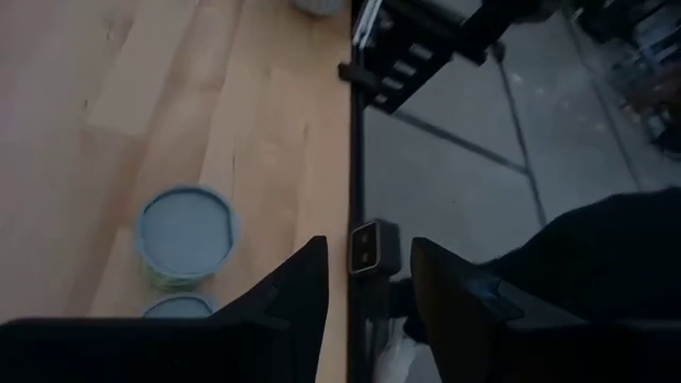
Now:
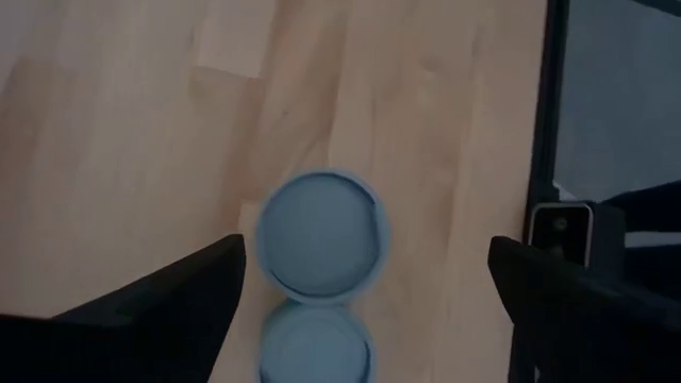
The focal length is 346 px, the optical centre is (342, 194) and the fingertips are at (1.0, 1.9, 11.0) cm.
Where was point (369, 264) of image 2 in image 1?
[225, 252]
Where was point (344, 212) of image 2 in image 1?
[206, 217]
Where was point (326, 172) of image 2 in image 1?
[192, 188]
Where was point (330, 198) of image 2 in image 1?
[196, 207]
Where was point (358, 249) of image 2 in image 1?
[217, 243]
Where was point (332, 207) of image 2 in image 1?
[197, 214]
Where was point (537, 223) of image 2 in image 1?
[354, 242]
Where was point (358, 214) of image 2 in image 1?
[217, 219]
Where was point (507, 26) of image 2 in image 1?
[326, 123]
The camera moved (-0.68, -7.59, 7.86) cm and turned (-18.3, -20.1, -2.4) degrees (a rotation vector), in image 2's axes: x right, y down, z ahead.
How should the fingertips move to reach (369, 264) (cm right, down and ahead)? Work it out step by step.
Same point in image 1: (225, 252)
Lens distortion: small
Without the rotation = (225, 252) rotated by (18.3, 20.1, 2.4) degrees = (352, 137)
Shift in y = 137 − 264 = -127 px
Pixels from centre = 137 − 194 = -57 px
Depth = (focal length × move down − pixels from centre × move ahead) / shift = (346 × (-7.59) − (-57) × 7.86) / (-127) = (-2626.14 − (-448.02)) / (-127) = -2178.12 / (-127) = 17.2 cm
Right of the camera = (x − centre x) × depth / focal length = (369 − 342) × 17.2 / 346 = 1.3 cm
Down from the camera = (y − centre y) × depth / focal length = (264 − 194) × 17.2 / 346 = 3.5 cm
Offset = (right, down, depth) − fingertips = (1.3, 3.5, 17.2) − (1.0, 1.9, 11.0) = (0.3, 1.6, 6.2) cm
Is that point where the fingertips would close? no
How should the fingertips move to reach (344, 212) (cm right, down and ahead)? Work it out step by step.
Same point in image 1: (206, 217)
Lens distortion: small
Without the rotation = (206, 217) rotated by (18.3, 20.1, 2.4) degrees = (334, 103)
Shift in y = 103 − 212 = -109 px
Pixels from centre = 103 − 194 = -91 px
Depth = (focal length × move down − pixels from centre × move ahead) / shift = (346 × (-7.59) − (-91) × 7.86) / (-109) = (-2626.14 − (-715.26)) / (-109) = -1910.88 / (-109) = 17.5 cm
Right of the camera = (x − centre x) × depth / focal length = (344 − 342) × 17.5 / 346 = 0.1 cm
Down from the camera = (y − centre y) × depth / focal length = (212 − 194) × 17.5 / 346 = 0.9 cm
Offset = (right, down, depth) − fingertips = (0.1, 0.9, 17.5) − (1.0, 1.9, 11.0) = (-0.9, -1.0, 6.5) cm
Is that point where the fingertips would close? no
